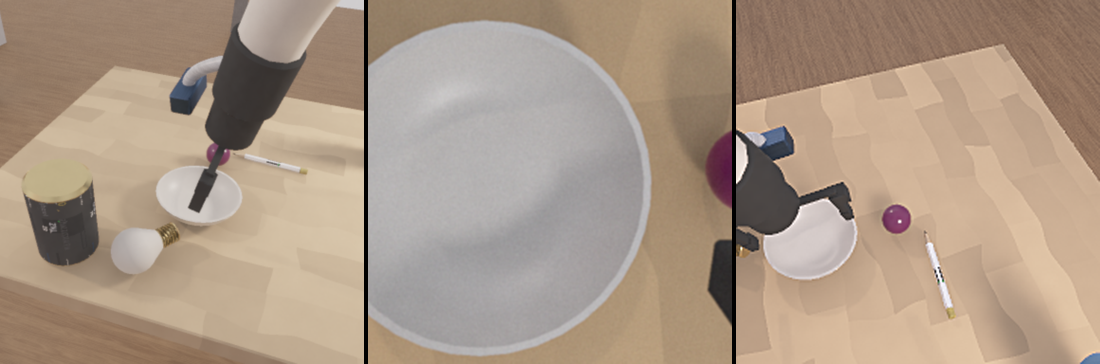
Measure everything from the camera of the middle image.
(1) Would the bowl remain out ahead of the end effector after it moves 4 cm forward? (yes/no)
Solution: Yes
